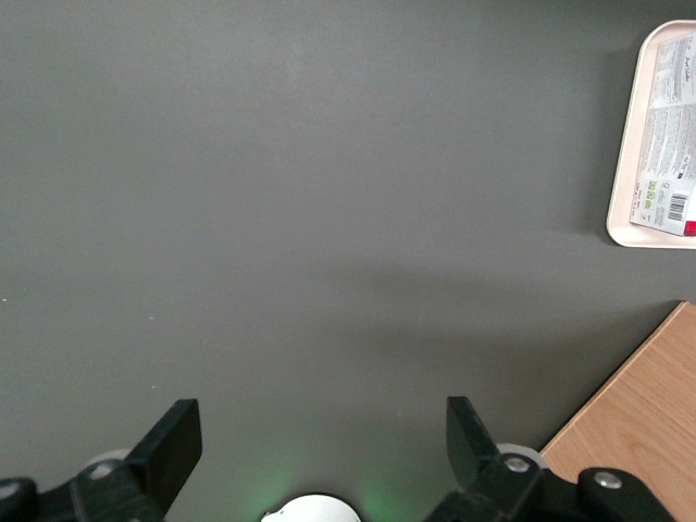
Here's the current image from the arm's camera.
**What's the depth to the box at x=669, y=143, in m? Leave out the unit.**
0.492

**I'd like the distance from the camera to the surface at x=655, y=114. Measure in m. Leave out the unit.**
0.507

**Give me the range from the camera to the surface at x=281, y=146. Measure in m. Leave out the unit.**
0.538

